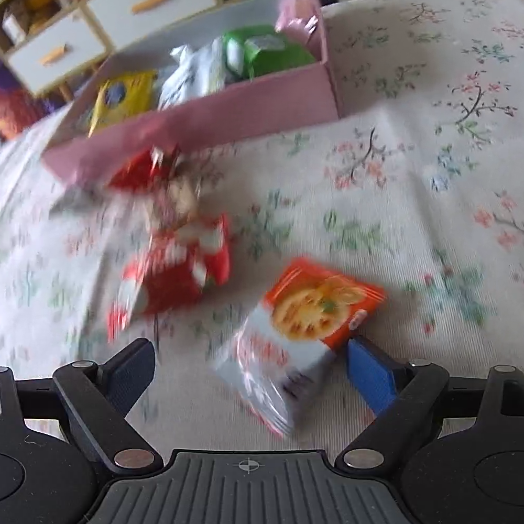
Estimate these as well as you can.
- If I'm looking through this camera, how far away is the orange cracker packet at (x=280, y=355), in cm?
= 15.5
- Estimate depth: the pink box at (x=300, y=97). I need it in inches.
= 9.4
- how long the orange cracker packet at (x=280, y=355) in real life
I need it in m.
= 0.068
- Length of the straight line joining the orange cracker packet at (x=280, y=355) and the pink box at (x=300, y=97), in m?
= 0.165
